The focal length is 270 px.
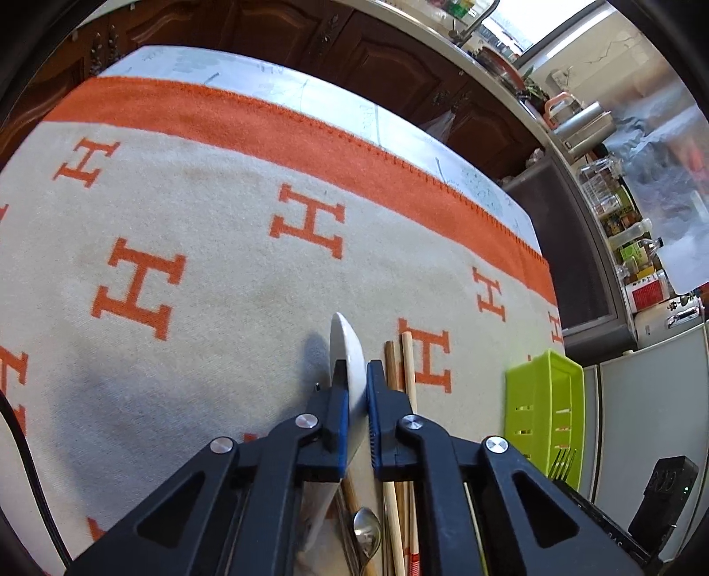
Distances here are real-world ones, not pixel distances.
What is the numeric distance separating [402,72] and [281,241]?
728 millimetres

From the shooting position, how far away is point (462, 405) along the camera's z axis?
0.175m

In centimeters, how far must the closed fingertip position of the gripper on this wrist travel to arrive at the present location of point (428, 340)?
7.1

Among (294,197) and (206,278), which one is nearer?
(206,278)

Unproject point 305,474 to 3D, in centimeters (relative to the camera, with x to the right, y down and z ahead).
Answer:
(-1.4, 5.0, 6.7)

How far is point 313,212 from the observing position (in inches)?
6.62

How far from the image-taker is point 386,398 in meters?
0.096

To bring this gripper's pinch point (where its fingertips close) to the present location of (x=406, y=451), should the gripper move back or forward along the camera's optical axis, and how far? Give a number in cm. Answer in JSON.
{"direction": "back", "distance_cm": 5.8}

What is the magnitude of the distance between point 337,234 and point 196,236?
0.087 meters

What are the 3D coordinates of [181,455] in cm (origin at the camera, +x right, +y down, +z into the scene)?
(-7.7, 7.0, 9.0)

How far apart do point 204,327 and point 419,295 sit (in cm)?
13.9

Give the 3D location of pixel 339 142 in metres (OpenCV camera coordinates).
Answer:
(-0.011, -0.136, 0.206)

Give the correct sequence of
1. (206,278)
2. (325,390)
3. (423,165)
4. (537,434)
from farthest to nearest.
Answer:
(423,165) > (537,434) > (206,278) > (325,390)

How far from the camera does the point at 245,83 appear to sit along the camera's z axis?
18.9 centimetres

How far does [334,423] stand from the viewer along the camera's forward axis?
8.0 cm

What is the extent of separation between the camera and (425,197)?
235 mm

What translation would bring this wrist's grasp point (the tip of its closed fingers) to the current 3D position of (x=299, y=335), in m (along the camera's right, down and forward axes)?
(-0.027, -0.017, 0.008)

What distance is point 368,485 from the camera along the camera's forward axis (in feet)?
0.412

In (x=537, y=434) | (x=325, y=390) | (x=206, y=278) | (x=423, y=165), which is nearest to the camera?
(x=325, y=390)

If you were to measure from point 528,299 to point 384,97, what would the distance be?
68.8 centimetres

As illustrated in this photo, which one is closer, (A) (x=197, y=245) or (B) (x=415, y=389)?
(A) (x=197, y=245)

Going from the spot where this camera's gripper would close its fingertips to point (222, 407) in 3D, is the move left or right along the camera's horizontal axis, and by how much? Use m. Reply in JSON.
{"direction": "left", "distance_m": 0.059}

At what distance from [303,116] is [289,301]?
0.570ft

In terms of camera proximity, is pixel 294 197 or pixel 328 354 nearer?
pixel 328 354

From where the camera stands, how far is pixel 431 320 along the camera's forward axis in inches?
7.32

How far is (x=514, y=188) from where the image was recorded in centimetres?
77.3

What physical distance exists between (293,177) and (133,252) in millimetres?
114
